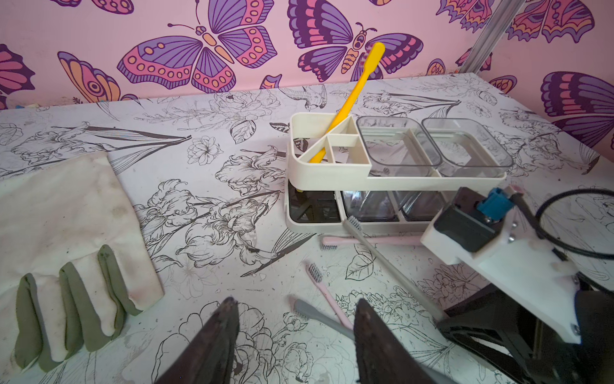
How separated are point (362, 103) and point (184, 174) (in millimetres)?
388

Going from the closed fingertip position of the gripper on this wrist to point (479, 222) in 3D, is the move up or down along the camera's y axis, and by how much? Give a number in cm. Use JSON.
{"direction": "up", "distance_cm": 3.0}

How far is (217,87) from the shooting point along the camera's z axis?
487 mm

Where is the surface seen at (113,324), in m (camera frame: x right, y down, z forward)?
(-0.163, 0.114, 0.191)

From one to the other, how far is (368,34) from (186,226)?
54.5 cm

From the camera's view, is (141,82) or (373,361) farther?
(141,82)

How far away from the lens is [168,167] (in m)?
0.324

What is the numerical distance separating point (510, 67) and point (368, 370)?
0.825 meters

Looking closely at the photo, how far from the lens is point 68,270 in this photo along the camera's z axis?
21.4 cm

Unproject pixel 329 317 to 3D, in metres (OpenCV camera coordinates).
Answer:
(0.033, 0.124, 0.220)

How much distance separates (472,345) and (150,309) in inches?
12.04

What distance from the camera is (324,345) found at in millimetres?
206

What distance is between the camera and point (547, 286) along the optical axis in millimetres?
127

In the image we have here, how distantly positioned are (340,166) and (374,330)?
0.441ft

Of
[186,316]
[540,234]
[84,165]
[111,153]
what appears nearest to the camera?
[540,234]

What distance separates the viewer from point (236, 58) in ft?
1.501

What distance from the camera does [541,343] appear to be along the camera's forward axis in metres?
0.138

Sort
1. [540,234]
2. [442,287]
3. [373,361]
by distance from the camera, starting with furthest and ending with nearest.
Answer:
[442,287] > [540,234] > [373,361]

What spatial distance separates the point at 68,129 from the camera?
35.6 cm

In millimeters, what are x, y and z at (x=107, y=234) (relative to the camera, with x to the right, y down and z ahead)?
(-211, 48, 240)

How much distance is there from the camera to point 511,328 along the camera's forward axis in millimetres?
147

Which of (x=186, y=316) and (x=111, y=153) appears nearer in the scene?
(x=186, y=316)

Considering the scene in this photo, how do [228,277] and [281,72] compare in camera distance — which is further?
[281,72]

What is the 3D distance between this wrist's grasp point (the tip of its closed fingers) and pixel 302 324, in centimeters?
14.3

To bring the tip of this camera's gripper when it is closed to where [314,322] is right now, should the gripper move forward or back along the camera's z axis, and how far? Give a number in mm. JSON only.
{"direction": "forward", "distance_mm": 122}

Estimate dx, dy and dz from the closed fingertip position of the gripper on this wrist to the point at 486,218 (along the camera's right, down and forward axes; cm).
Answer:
(12.5, -3.2, 4.7)

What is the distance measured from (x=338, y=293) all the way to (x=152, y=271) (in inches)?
7.90
